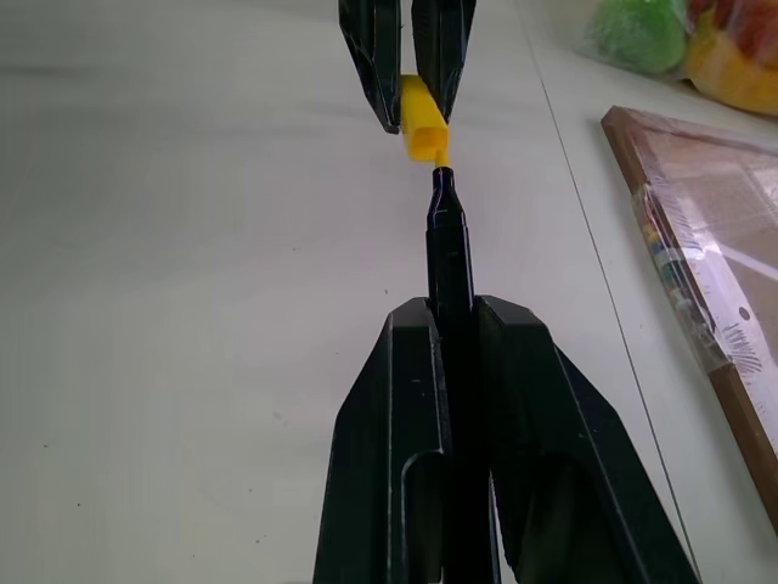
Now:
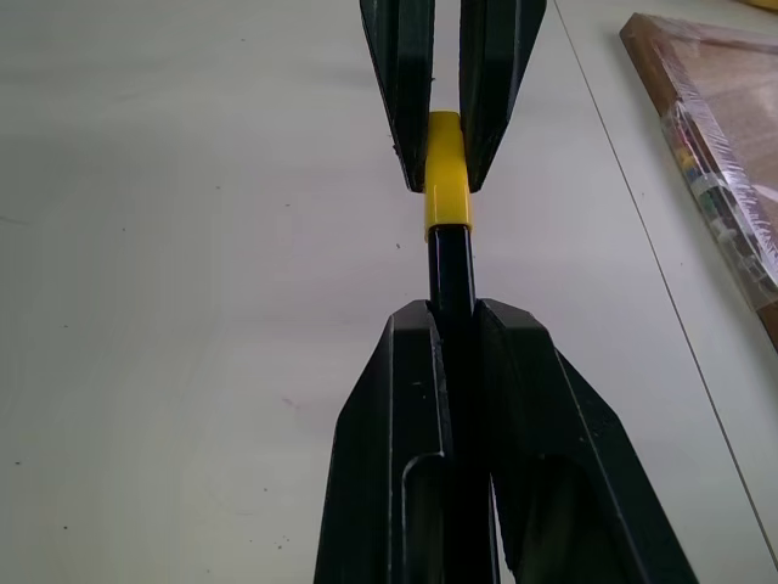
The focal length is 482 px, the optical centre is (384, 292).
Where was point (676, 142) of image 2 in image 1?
[643, 220]
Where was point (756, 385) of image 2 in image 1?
[703, 442]
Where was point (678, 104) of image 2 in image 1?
[646, 186]
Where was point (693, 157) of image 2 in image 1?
[657, 233]
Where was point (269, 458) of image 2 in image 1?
[256, 466]
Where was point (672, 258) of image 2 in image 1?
[633, 322]
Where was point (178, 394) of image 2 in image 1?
[183, 404]
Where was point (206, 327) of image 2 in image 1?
[213, 349]
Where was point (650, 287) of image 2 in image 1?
[611, 346]
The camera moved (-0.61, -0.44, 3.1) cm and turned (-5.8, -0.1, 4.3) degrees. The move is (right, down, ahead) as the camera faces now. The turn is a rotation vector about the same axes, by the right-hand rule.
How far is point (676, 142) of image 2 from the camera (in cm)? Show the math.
Match in image 1: (643, 220)
Lens distortion: small
Without the rotation = (643, 220) rotated by (5.8, 0.1, -4.3) degrees = (642, 149)
Shift in x = 642 − 676 = -34 px
Pixels from centre = 642 − 384 = 258 px
Depth = (focal length × move right − pixels from centre × move ahead) / shift = (482 × (-0.61) − 258 × 3.1) / (-34) = (-294.02 − 799.8) / (-34) = -1093.82 / (-34) = 32.2 cm
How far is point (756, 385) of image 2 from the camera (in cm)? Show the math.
Match in image 1: (703, 442)
Lens distortion: small
Without the rotation = (703, 442) rotated by (5.8, 0.1, -4.3) degrees = (705, 367)
Shift in x = 705 − 756 = -51 px
Pixels from centre = 705 − 384 = 321 px
Depth = (focal length × move right − pixels from centre × move ahead) / shift = (482 × (-0.61) − 321 × 3.1) / (-51) = (-294.02 − 995.1) / (-51) = -1289.12 / (-51) = 25.3 cm
